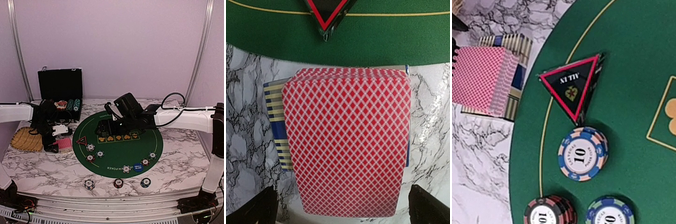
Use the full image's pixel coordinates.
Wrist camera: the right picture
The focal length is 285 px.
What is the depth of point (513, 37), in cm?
28.6
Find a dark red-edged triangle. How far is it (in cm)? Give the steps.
Location: (573, 80)
Edges: (557, 102), (599, 71)
Span in the image = √((599 - 557)² + (102 - 71)²) = 52 px
Actual span ≈ 4.6 cm
Depth = focal length × actual span / span in the image = 285 × 4.6 / 52 = 25.2 cm
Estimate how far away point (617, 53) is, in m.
0.253
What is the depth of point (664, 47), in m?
0.236
